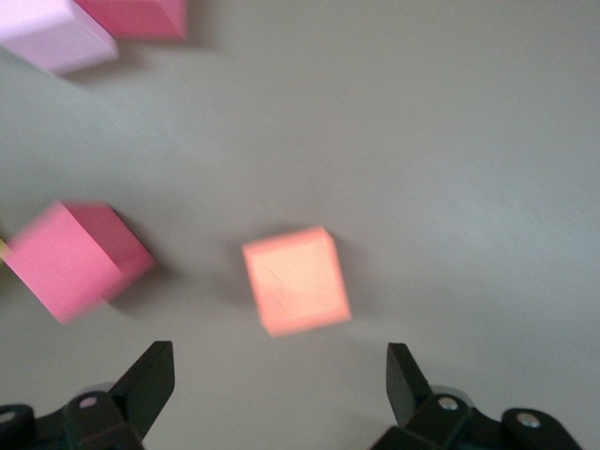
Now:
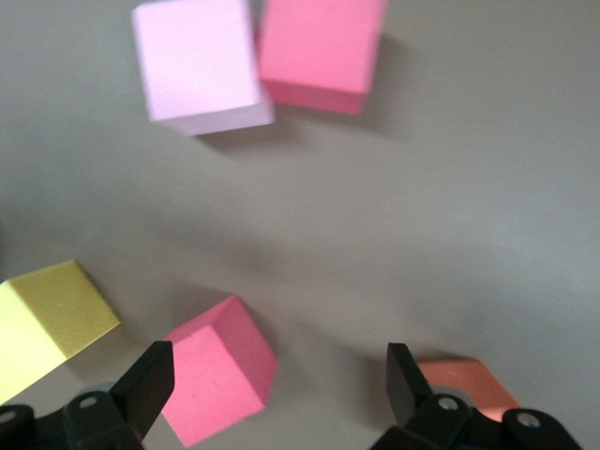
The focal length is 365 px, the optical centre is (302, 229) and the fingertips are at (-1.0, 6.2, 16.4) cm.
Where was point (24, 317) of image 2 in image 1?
out of view
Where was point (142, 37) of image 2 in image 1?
out of view
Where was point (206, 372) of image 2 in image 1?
[67, 249]
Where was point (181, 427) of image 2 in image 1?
[45, 292]
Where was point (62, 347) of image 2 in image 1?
out of view
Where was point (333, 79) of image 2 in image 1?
out of view
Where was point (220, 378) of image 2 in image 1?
[81, 253]
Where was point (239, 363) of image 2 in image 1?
[95, 238]
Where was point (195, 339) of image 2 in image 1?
[55, 223]
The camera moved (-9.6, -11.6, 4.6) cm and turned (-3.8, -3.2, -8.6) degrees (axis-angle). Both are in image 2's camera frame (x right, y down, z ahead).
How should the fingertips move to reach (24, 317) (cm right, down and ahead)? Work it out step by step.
Same point in image 1: out of view, so can't triangulate
Depth by eye ≈ 21.8 cm
Right of the camera ≈ -16.8 cm
Down from the camera ≈ 5.3 cm
Offset = (right, down, depth) - fingertips = (-16.8, 5.3, 21.8) - (-1.0, 6.2, 16.4) = (-15.8, -0.9, 5.4) cm
Between the fingers? no
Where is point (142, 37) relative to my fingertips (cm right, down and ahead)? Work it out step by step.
Same point in image 1: out of view, so can't triangulate
Depth by eye ≈ 19.2 cm
Right of the camera ≈ -8.6 cm
Down from the camera ≈ -10.2 cm
Offset = (right, down, depth) - fingertips = (-8.6, -10.2, 19.2) - (-1.0, 6.2, 16.4) = (-7.6, -16.4, 2.8) cm
Between the fingers? no
